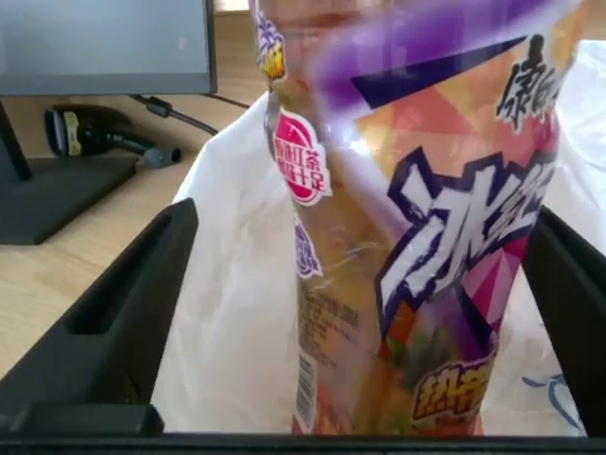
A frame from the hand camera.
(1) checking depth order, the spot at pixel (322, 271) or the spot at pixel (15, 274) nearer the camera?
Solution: spot at pixel (322, 271)
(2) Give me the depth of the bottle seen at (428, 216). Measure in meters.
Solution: 0.072
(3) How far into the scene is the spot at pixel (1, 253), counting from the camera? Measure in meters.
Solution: 0.333
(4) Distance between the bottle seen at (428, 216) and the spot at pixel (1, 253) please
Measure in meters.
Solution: 0.367
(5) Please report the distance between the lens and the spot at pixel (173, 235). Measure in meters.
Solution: 0.105
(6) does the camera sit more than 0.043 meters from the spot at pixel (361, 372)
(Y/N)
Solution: Y
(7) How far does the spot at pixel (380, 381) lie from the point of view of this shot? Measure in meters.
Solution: 0.090
